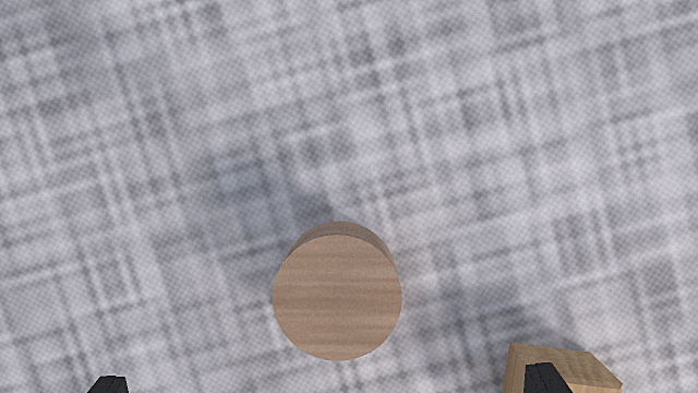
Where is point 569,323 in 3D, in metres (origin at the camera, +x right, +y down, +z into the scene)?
(0.079, 0.046, 0.211)

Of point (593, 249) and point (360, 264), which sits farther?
point (593, 249)

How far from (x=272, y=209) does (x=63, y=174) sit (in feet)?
0.244

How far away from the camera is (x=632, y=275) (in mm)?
208

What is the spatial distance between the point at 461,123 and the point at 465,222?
3.4cm

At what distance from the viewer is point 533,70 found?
200 millimetres

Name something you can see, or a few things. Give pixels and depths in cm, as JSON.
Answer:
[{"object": "cylinder", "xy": [337, 292], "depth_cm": 18.4}]

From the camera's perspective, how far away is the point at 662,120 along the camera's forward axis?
202 mm

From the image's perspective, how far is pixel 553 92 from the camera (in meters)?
0.201

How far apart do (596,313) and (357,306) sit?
0.295 feet

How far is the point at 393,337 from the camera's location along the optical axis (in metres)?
0.212

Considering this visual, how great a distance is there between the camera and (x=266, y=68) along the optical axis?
0.661 ft

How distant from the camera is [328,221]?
20.7 centimetres

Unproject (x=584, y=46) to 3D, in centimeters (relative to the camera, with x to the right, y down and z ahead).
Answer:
(8.0, -5.1, 19.9)

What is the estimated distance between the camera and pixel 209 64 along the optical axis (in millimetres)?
202

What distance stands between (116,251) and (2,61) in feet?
0.248

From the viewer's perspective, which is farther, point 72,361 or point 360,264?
point 72,361
